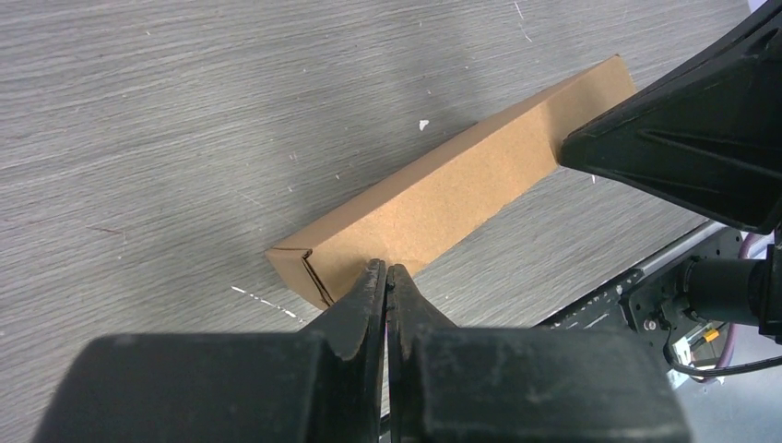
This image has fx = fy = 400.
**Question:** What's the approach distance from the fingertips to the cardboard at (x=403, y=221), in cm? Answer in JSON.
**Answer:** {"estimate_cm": 1.8}

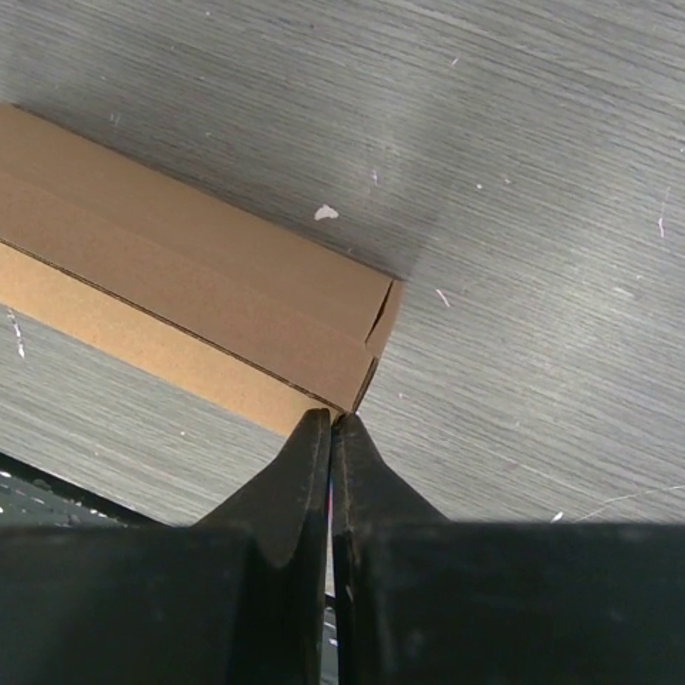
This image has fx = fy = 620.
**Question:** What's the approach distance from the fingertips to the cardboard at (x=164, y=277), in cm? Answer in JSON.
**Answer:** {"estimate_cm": 3.9}

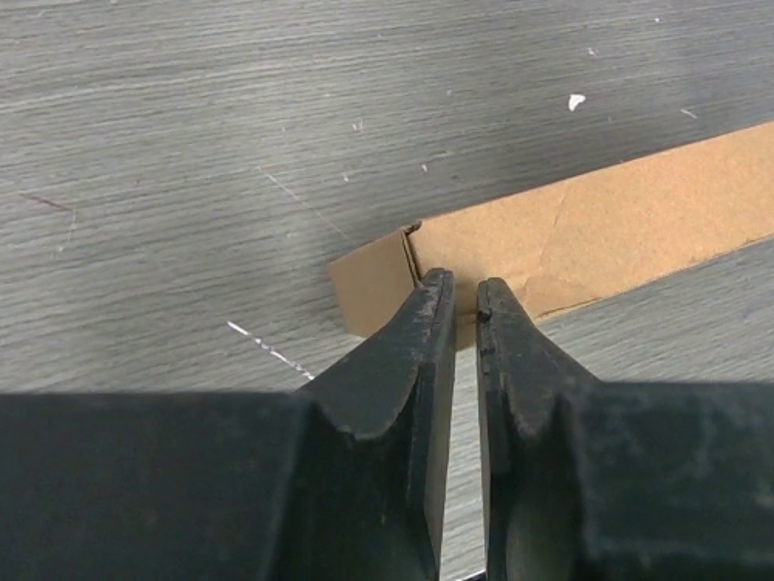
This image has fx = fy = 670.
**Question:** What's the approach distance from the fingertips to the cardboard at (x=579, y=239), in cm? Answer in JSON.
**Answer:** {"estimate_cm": 1.7}

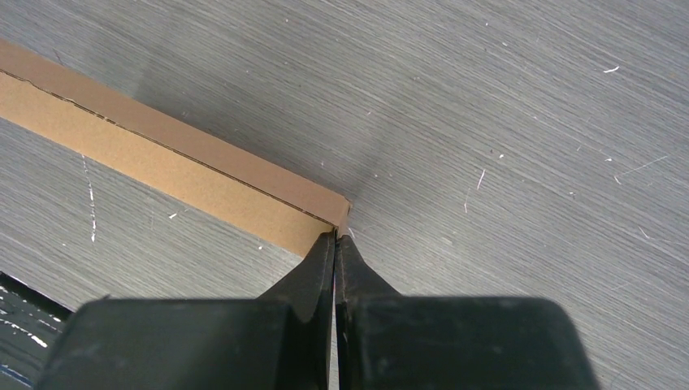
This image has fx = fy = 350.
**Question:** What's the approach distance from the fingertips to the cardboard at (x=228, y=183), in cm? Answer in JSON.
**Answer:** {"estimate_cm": 1.8}

